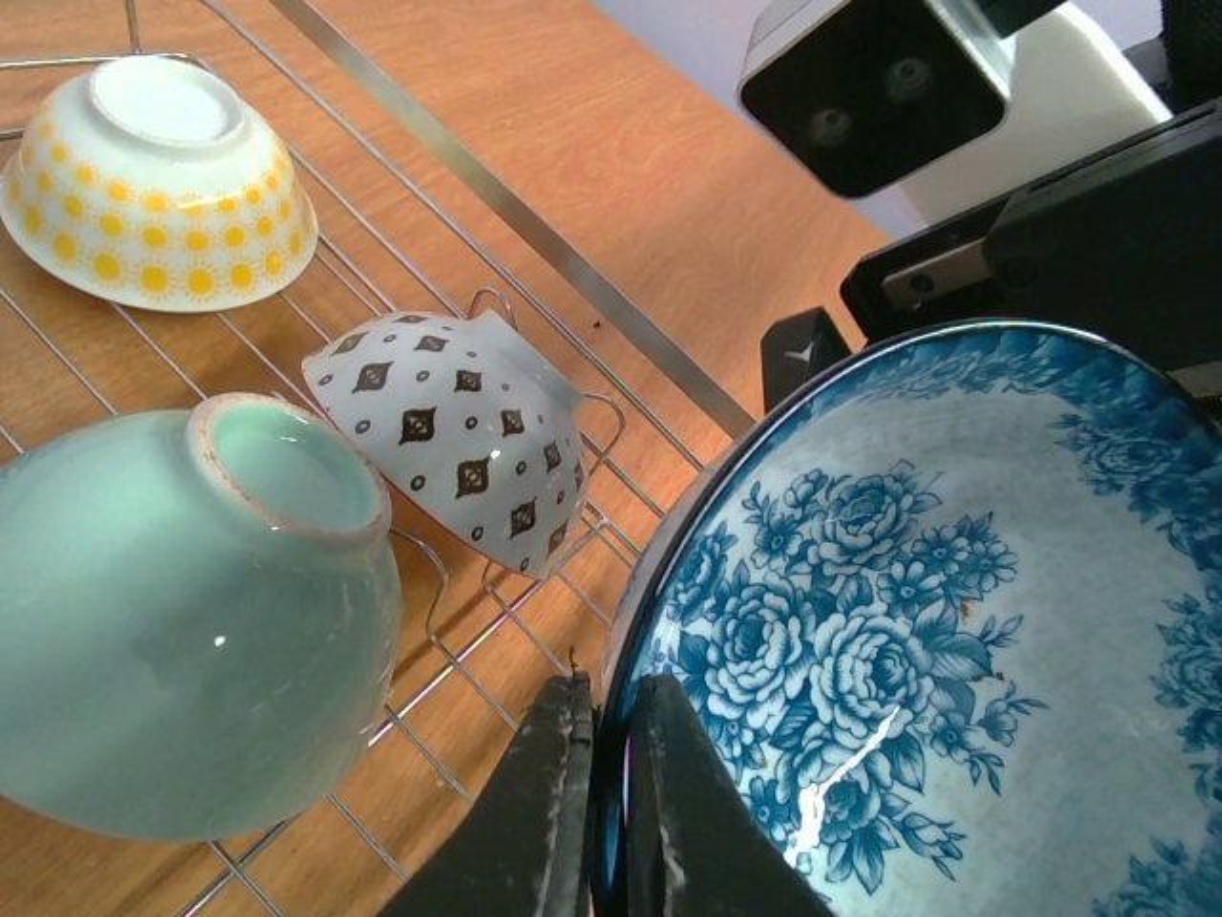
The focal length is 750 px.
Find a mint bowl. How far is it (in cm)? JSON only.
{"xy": [182, 621], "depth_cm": 15.5}
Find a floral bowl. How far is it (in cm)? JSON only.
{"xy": [955, 650], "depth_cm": 14.9}
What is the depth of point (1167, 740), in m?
0.150
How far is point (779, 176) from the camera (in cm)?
70.0
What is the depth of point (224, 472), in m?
0.161
